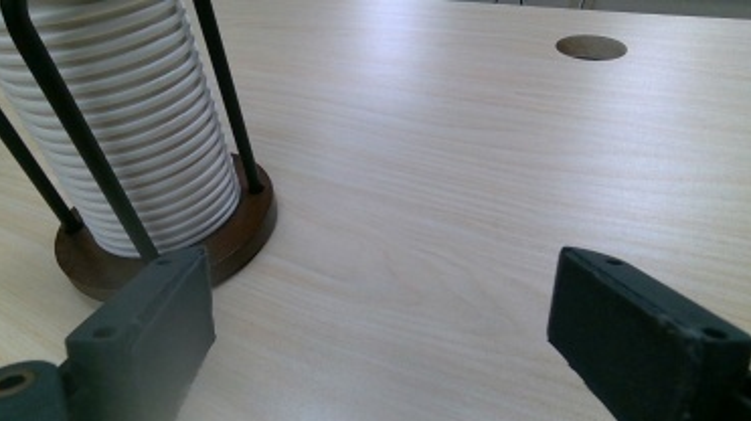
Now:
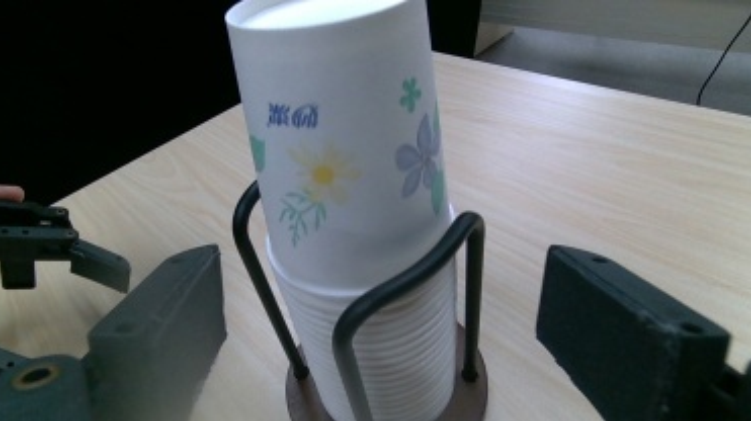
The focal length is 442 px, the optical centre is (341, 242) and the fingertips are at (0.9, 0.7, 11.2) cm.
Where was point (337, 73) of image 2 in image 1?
out of view
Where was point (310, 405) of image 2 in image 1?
[83, 249]
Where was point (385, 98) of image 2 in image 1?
out of view
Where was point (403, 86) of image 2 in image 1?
out of view
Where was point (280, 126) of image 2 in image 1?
out of view
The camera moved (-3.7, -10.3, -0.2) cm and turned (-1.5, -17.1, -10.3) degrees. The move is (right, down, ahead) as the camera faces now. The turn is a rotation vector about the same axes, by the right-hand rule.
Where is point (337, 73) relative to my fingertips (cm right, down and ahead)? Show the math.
Match in image 1: out of view, so can't triangulate
Estimated depth ≈ 10.4 cm
Right of the camera = (x - centre x) · depth / focal length = (337 - 341) · 10.4 / 442 = -0.1 cm
Down from the camera = (y - centre y) · depth / focal length = (73 - 242) · 10.4 / 442 = -4.0 cm
Offset = (right, down, depth) - fingertips = (-0.1, -4.0, 10.4) - (0.9, 0.7, 11.2) = (-1.0, -4.7, -0.8) cm
Between the fingers? no
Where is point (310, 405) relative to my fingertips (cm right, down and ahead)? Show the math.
Match in image 1: (83, 249)
Lens distortion: small
With the camera's turn undone = (83, 249) rotated by (1.5, 17.1, 10.3) degrees = (240, 207)
Disparity in y = 207 - 405 = -198 px
Pixels from centre = 207 - 242 = -35 px
Depth = (focal length · move down - pixels from centre · move ahead) / disparity = (442 · (-10.3) - (-35) · (-0.2)) / (-198) = (-4552.6 - 7) / (-198) = -4559.6 / (-198) = 23.0 cm
Right of the camera = (x - centre x) · depth / focal length = (310 - 341) · 23.0 / 442 = -1.6 cm
Down from the camera = (y - centre y) · depth / focal length = (405 - 242) · 23.0 / 442 = 8.5 cm
Offset = (right, down, depth) - fingertips = (-1.6, 8.5, 23.0) - (0.9, 0.7, 11.2) = (-2.5, 7.8, 11.8) cm
Between the fingers? no
